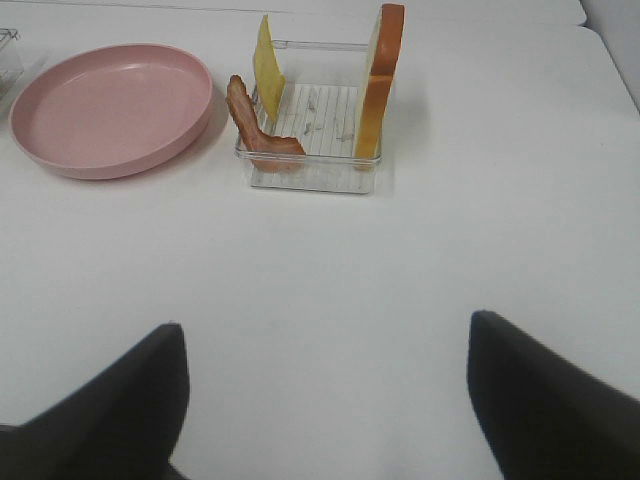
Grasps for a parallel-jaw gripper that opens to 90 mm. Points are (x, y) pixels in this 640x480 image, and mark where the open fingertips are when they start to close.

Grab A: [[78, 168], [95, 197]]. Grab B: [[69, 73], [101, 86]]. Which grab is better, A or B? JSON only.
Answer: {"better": "B", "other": "off_balance"}

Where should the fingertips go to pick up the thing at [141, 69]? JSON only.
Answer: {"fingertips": [[172, 119], [218, 127]]}

